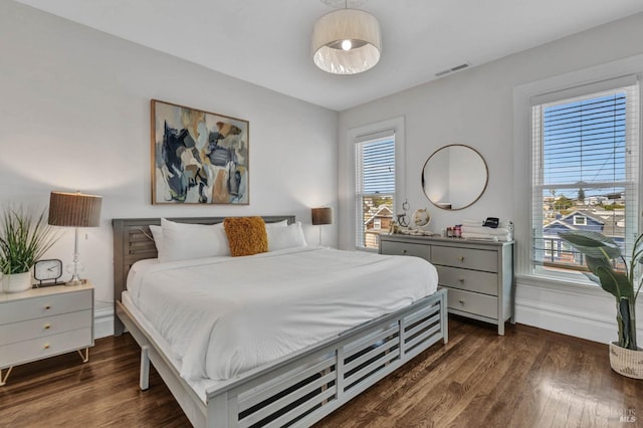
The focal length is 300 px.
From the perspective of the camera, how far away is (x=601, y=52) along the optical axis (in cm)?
260

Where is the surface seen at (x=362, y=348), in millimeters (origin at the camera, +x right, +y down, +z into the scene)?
(249, 822, 1869)

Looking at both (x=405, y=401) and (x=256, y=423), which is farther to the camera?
(x=405, y=401)

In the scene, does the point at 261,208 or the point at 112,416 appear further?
the point at 261,208

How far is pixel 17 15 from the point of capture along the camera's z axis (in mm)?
2367

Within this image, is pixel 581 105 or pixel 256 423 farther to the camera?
pixel 581 105

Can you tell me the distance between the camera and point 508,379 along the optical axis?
2.08m

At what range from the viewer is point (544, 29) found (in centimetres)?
265

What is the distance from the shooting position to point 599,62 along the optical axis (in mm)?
2607

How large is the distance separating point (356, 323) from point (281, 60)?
2700mm

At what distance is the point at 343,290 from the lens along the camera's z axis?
1.83m

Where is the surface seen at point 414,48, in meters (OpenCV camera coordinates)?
(0.89, -1.59, 2.93)

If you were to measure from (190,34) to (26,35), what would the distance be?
3.97 feet

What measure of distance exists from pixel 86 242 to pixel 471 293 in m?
3.57

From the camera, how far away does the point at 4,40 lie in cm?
231

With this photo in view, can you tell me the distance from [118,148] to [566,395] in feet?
12.9

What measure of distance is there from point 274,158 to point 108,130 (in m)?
1.83

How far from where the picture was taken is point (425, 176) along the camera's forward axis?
3.79m

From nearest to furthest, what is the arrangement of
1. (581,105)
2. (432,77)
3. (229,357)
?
1. (229,357)
2. (581,105)
3. (432,77)

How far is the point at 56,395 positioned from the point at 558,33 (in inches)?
185

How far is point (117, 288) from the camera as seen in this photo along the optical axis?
2.75 m

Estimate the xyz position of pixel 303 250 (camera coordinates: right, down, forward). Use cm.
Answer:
(-19, 39, 327)

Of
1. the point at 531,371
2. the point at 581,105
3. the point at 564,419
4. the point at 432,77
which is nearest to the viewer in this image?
the point at 564,419
